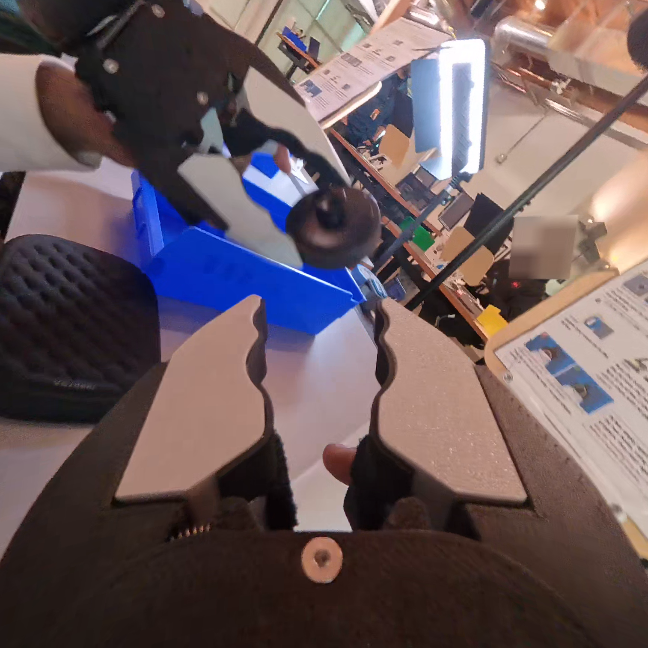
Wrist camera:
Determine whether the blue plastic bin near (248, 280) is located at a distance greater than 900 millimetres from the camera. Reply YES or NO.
NO

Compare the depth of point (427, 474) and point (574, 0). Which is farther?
point (574, 0)

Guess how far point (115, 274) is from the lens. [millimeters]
331

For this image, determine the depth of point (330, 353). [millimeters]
549

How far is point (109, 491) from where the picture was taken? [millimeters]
62

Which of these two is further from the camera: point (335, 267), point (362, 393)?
point (362, 393)

